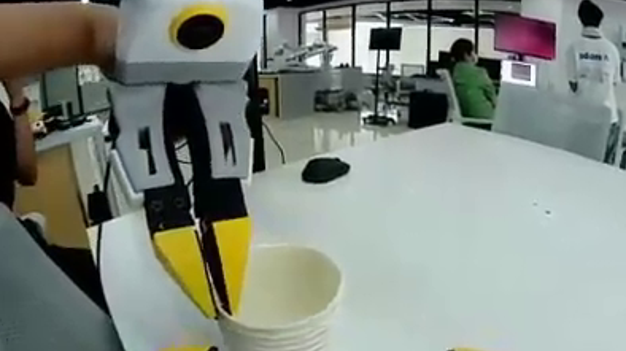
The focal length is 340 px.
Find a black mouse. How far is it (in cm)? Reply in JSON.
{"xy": [321, 170], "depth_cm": 63.3}
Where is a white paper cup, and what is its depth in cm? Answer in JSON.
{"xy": [275, 334], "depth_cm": 14.9}
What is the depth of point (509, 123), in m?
1.070
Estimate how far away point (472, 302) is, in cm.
31.5
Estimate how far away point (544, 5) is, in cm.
347.7
